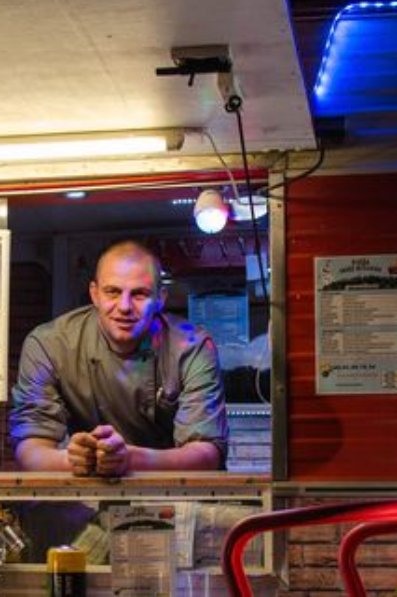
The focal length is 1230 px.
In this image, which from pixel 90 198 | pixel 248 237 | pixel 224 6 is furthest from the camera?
pixel 248 237

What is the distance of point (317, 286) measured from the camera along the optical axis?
15.1ft

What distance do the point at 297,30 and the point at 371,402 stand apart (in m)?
1.35

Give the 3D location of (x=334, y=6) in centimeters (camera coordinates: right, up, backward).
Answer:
(47, 102, -444)

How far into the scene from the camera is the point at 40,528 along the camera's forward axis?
488 cm

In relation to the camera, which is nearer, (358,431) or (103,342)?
(358,431)

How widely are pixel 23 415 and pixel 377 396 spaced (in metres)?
1.85

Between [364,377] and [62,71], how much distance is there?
1522 mm

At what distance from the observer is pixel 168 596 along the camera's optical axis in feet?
14.1

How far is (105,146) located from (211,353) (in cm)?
156

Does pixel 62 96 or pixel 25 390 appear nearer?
pixel 62 96

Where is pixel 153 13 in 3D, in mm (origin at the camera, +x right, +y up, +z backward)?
(-133, 834, -3697)

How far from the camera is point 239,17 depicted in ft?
12.2

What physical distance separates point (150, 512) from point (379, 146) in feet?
5.22

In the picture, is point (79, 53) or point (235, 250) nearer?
point (79, 53)

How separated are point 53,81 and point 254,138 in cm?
86

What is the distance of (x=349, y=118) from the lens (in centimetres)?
466

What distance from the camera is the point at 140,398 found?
5877 millimetres

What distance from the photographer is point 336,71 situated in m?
4.63

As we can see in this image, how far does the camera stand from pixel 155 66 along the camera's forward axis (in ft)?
13.4

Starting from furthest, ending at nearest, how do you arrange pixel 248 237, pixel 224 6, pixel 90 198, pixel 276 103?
pixel 248 237 > pixel 90 198 > pixel 276 103 > pixel 224 6

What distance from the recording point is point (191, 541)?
462 cm

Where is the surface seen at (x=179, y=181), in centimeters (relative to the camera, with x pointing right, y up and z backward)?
(-8, 46, -495)
